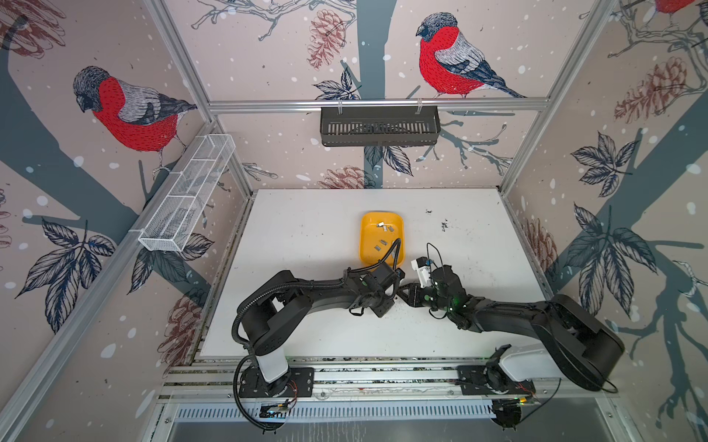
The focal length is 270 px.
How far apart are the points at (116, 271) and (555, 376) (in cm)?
92.0
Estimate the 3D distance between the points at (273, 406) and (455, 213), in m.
0.934
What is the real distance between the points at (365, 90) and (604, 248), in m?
0.863
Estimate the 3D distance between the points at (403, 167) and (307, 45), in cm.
60.2
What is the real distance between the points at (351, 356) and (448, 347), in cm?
29.3
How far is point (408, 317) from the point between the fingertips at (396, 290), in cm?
9.4
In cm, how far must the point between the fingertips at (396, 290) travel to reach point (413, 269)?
9.8
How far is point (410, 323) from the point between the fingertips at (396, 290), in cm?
11.2
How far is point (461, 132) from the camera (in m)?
1.061
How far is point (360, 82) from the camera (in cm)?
91.8
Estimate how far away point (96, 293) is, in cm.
54.2
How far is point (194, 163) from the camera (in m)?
0.847
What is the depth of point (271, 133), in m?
1.061
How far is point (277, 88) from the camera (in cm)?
92.3
